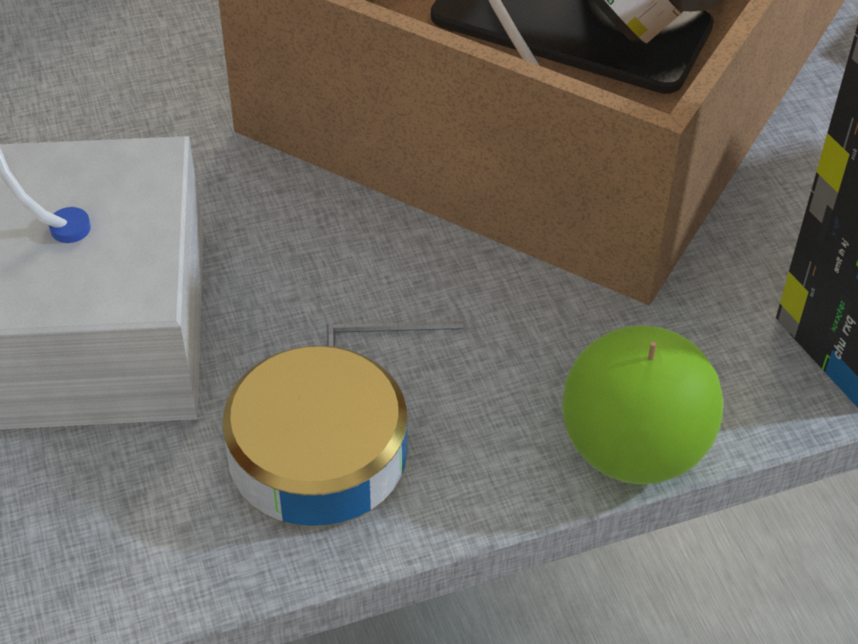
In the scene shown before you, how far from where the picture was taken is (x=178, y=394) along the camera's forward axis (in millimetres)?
726

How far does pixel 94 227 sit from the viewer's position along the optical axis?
0.72 metres

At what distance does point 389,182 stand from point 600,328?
145mm

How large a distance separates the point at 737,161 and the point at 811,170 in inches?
1.73

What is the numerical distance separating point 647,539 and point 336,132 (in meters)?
0.99

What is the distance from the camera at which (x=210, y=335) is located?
30.64 inches

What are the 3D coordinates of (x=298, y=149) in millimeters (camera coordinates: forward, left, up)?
(856, 73, 96)

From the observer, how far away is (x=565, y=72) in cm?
90.6

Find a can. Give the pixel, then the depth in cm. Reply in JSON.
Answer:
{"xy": [316, 435], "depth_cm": 69.5}

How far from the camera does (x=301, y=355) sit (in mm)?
725

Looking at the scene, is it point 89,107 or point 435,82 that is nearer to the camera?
point 435,82

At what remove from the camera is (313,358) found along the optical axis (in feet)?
2.38

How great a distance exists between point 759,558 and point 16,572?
115.7cm

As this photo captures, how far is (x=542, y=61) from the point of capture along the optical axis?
0.91m

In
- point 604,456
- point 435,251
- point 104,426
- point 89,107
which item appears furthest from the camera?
point 89,107

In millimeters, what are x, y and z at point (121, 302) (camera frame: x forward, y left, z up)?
(695, 139, 9)

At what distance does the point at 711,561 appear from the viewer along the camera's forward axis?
5.553 feet

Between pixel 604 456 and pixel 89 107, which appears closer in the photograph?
pixel 604 456
